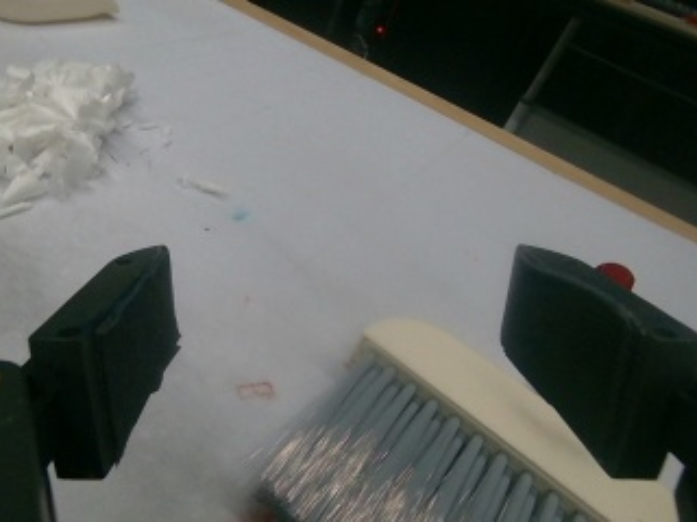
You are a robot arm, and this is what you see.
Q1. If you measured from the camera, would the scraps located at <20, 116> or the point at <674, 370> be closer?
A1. That's the point at <674, 370>.

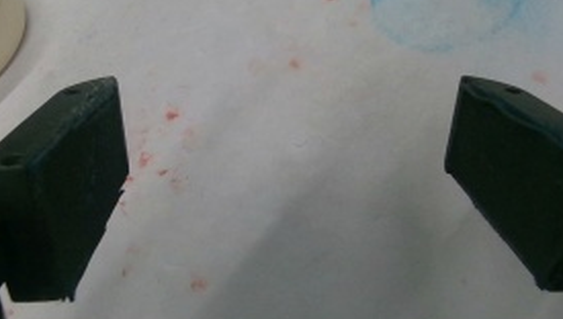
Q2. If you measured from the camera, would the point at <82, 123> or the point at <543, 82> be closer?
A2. That's the point at <82, 123>.

